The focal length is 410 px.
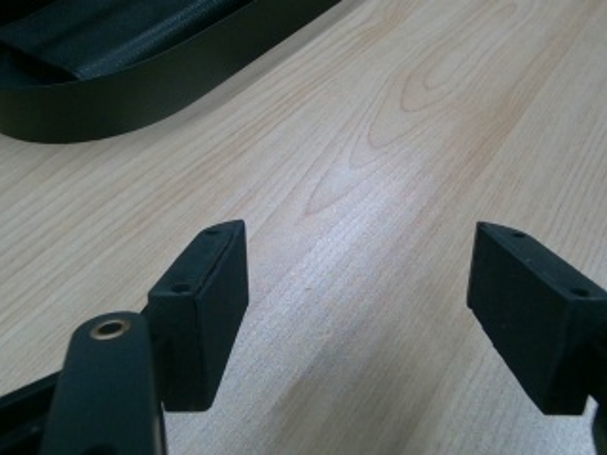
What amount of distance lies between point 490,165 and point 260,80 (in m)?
0.125

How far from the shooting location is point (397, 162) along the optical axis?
176mm

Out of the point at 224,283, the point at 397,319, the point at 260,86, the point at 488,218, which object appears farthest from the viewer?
the point at 260,86

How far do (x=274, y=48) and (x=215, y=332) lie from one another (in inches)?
7.98

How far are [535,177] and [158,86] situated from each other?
0.566 ft

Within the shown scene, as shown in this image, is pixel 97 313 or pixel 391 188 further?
pixel 391 188

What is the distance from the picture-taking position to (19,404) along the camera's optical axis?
6.1 centimetres

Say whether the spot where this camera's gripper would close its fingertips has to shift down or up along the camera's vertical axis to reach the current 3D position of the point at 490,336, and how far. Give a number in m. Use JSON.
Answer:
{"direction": "down", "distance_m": 0.017}

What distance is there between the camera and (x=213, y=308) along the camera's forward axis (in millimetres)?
78

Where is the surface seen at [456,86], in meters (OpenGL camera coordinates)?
(0.077, 0.071, -0.204)

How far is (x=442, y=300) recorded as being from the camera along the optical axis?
0.137 m

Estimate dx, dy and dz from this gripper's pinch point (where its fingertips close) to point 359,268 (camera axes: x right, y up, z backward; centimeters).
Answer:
(0.6, -0.7, -3.4)

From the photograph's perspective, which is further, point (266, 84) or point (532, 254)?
point (266, 84)

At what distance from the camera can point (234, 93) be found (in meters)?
0.216

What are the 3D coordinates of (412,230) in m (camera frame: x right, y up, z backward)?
(0.041, -0.001, -0.155)

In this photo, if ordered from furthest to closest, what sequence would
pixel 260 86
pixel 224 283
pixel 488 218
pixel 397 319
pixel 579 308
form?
pixel 260 86 > pixel 488 218 > pixel 397 319 > pixel 224 283 > pixel 579 308

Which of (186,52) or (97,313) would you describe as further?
(186,52)

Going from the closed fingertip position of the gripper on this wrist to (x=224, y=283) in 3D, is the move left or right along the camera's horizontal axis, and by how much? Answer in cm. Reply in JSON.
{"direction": "left", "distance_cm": 3.0}

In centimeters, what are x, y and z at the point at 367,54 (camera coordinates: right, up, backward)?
(3.6, 9.7, -22.8)

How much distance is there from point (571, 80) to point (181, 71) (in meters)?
0.193

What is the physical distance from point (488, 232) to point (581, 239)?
0.082m

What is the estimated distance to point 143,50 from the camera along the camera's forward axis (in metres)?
0.211

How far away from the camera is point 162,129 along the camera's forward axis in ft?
0.667

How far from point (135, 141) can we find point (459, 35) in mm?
186

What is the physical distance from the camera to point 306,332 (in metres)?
0.135

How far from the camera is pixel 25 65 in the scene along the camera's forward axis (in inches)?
9.01

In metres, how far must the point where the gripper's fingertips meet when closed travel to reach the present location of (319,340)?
0.036
